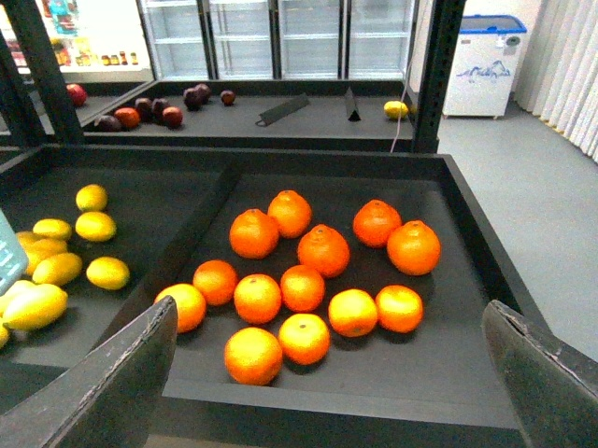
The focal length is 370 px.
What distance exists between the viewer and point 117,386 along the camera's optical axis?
0.072 meters

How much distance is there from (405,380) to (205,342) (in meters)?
0.305

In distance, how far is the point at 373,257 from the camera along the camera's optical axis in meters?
0.749

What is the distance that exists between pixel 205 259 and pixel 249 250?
10.6 centimetres

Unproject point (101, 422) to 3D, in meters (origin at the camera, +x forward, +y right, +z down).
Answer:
(0.068, -0.036, 0.036)

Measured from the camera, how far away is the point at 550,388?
0.252 feet

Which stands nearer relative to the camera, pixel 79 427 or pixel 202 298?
pixel 79 427

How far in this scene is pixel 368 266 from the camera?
72.5 centimetres

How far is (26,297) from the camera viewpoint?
585mm

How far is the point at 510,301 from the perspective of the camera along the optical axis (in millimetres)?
567

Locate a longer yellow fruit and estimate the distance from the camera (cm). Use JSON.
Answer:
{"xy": [35, 306], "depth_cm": 58.1}

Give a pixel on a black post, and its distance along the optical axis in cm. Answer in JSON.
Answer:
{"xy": [434, 76], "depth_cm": 94.6}

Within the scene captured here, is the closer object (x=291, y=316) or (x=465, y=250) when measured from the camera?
(x=291, y=316)

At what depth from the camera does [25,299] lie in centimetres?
58.2

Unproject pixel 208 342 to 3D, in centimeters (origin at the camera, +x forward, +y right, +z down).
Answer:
(58.0, -14.1, 17.8)

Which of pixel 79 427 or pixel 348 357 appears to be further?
pixel 348 357

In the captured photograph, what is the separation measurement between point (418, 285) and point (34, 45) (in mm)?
1193

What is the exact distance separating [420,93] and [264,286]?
711 millimetres

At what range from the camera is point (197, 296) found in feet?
1.969
